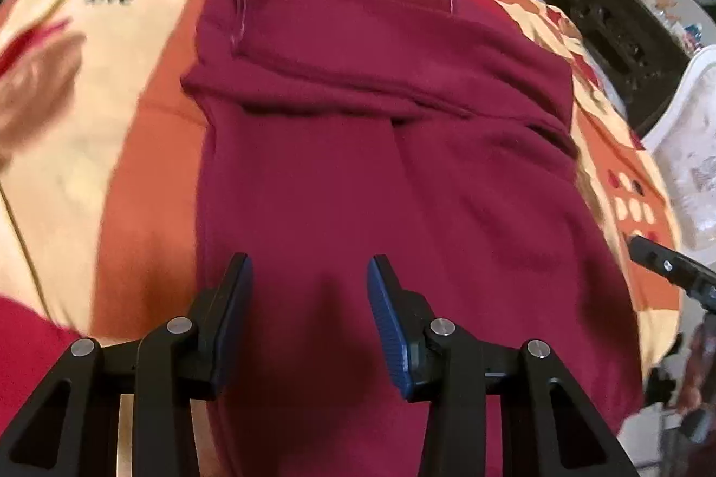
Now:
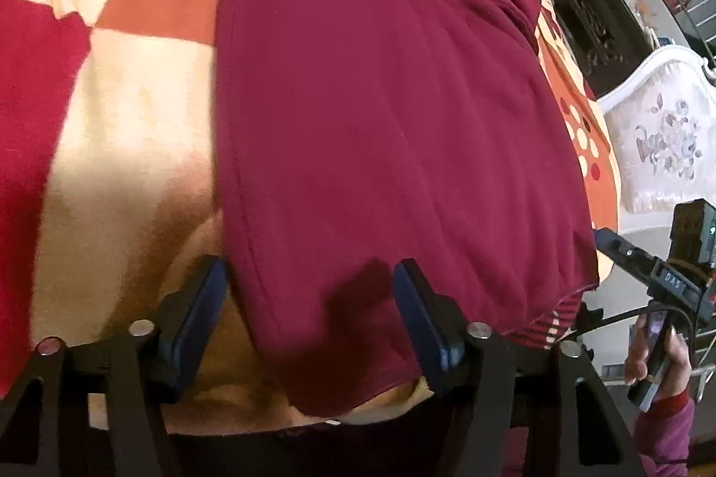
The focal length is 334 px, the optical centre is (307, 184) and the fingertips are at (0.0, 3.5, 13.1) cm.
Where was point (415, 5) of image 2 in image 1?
[424, 188]
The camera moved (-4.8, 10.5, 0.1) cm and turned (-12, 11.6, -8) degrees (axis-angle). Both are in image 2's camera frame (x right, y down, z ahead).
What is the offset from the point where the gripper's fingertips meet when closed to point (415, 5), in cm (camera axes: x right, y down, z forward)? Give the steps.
In image 1: (424, 188)
Lens distortion: too large to triangulate
Depth by eye ≈ 22.5 cm
Right of the camera ≈ 8.5 cm
Down from the camera ≈ -14.1 cm
Offset = (right, down, depth) - fingertips = (8.5, -14.1, 22.5) - (0.0, 3.5, 13.1) = (8.5, -17.6, 9.4) cm
Between the fingers? no
